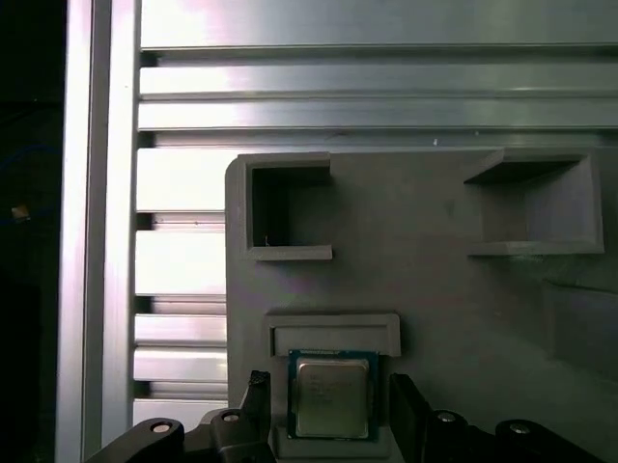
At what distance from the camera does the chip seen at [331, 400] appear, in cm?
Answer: 15.5 centimetres.
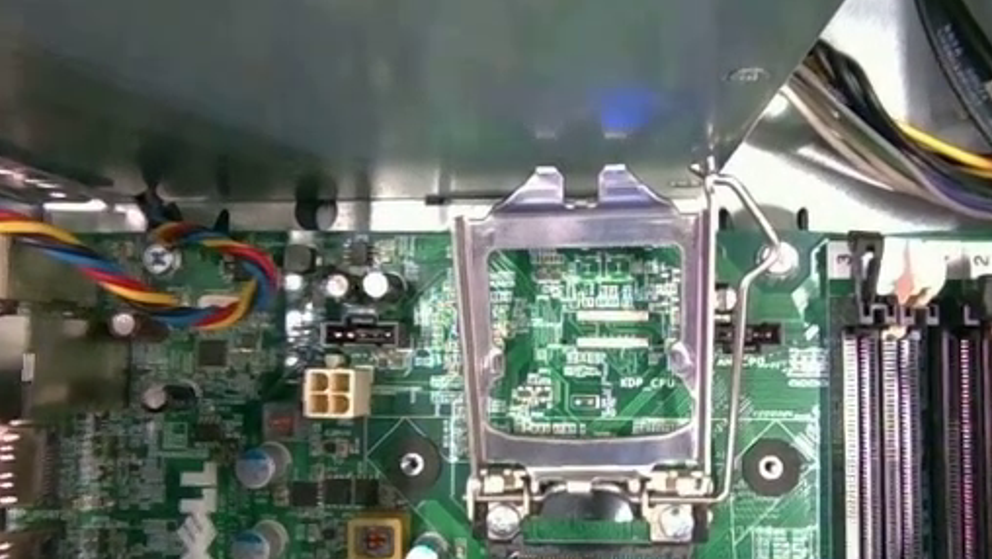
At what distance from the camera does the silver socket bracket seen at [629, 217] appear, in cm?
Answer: 14.0 centimetres.
